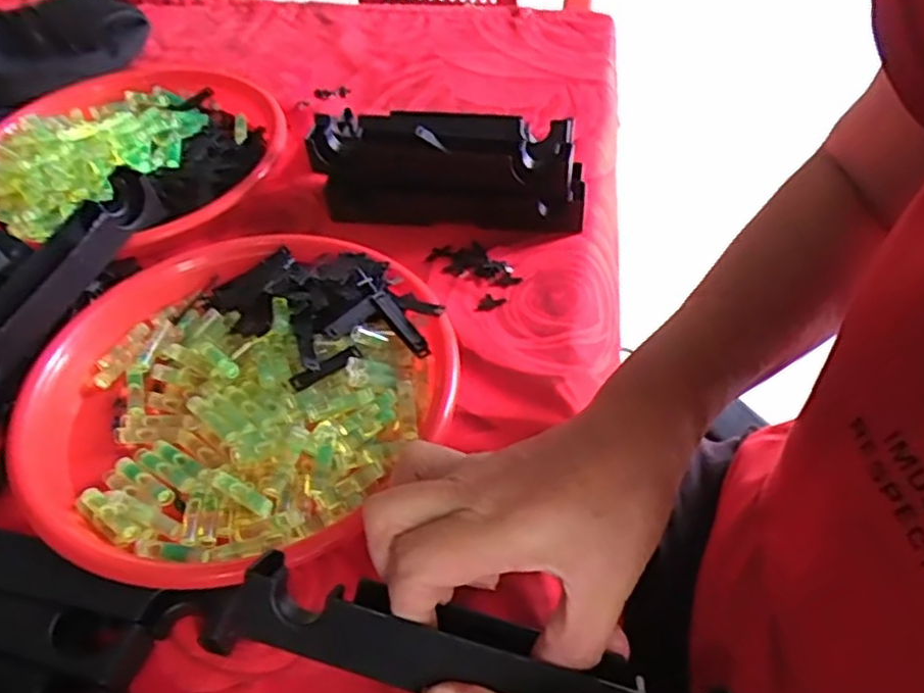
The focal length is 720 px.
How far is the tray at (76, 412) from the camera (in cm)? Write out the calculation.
Endpoints: (13, 409), (454, 409)
True size ≈ 26.7 cm
Apparent size = 454 - 13 = 441 px
Depth = focal length × true size / apparent size = 720 × 26.7 / 441 = 43.6 cm
